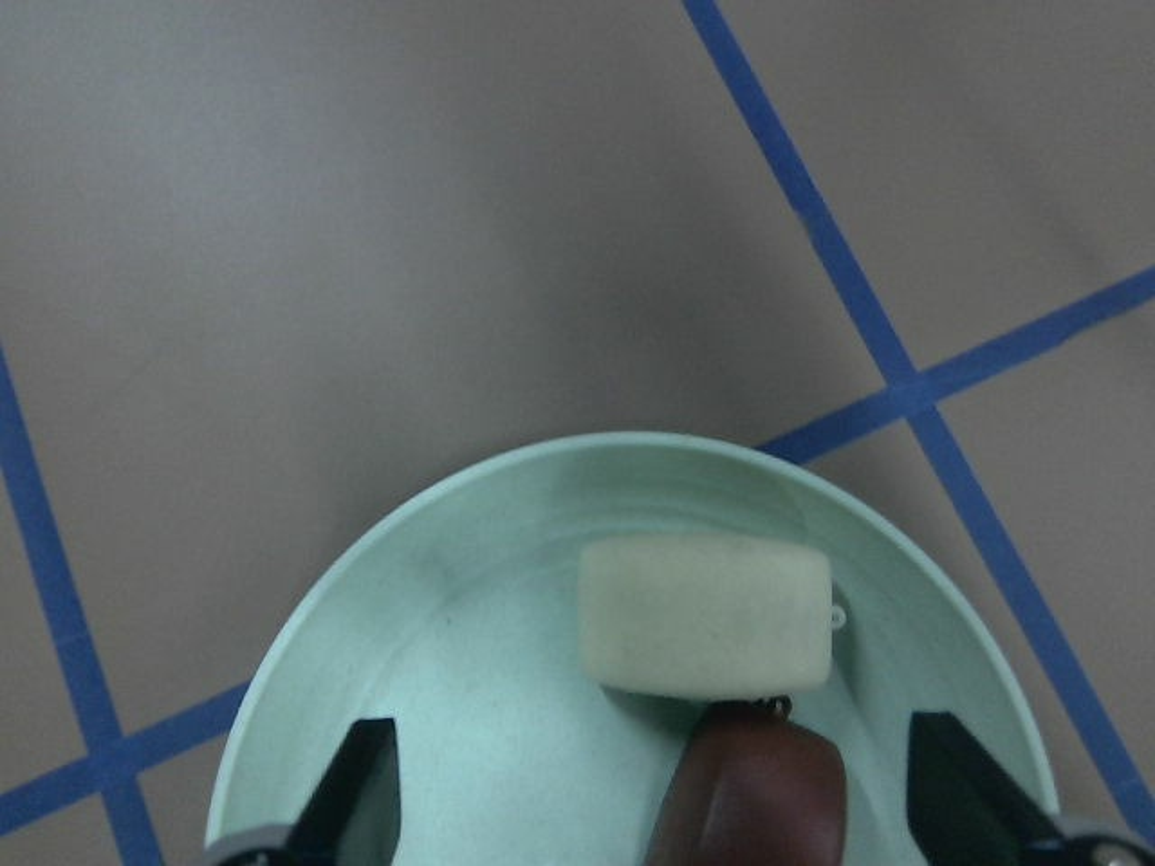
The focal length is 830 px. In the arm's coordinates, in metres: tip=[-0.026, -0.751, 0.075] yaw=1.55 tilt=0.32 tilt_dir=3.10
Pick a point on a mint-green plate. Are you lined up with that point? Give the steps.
Mint-green plate: at (439, 626)
Spot straight below the gripper: (628, 702)
Offset right in the picture ≈ -0.049 m
Offset up in the picture ≈ 0.020 m
Picture right, in the arm's axes = (cos(yaw), sin(yaw)) = (cos(1.55), sin(1.55)) = (0.021, 1.000)
Picture up, in the arm's axes = (-sin(yaw), cos(yaw)) = (-1.000, 0.021)
Move = offset right × picture right + offset up × picture up = -0.049 × (0.021, 1.000) + 0.020 × (-1.000, 0.021) = (-0.021, -0.049) m
Goal = tip + move = (-0.026, -0.751) + (-0.021, -0.049) = (-0.047, -0.800) m
Distance to move = √((-0.021)² + (-0.049)²) = 0.053 m
Lined up (within 0.02 m)? 0.053 ≥ 0.02, so no
